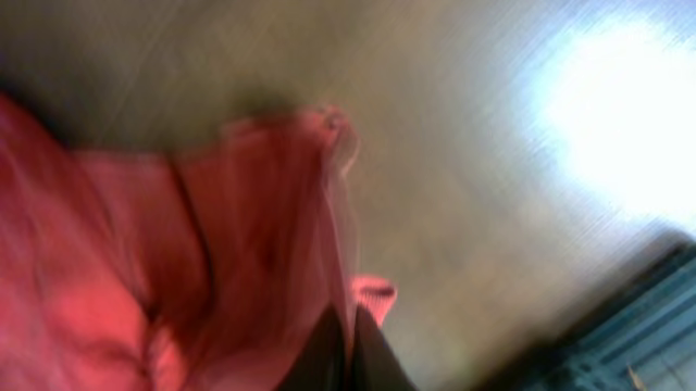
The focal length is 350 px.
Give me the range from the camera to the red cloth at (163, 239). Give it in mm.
246 millimeters.
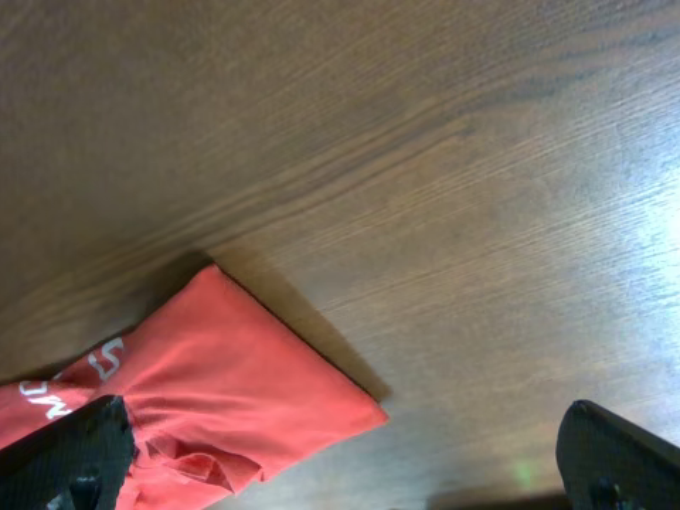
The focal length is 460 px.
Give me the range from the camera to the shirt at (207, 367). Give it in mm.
337 millimeters.
